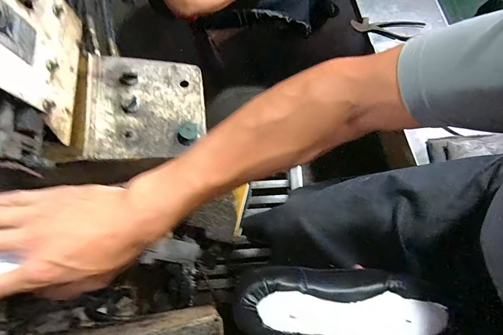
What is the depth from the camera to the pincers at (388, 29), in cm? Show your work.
Edges: (350, 23), (424, 28)
True size parallel to the image plane ~ 20.5 cm
Apparent size = sqrt((424 - 350)**2 + (28 - 23)**2) = 74 px
Focal length ~ 300 px
Depth = focal length * true size / apparent size = 300 * 20.5 / 74 = 83.1 cm
